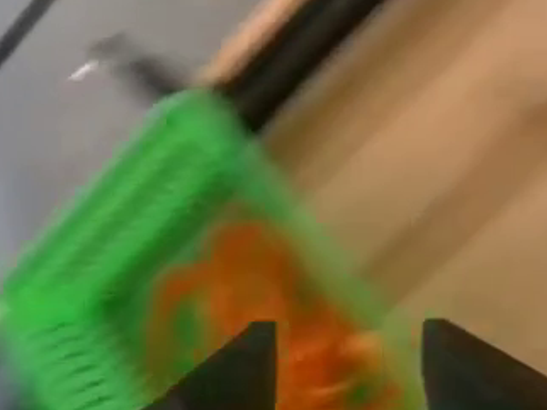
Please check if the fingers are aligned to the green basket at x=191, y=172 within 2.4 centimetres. No.
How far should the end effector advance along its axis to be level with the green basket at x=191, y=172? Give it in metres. 0.113 metres.
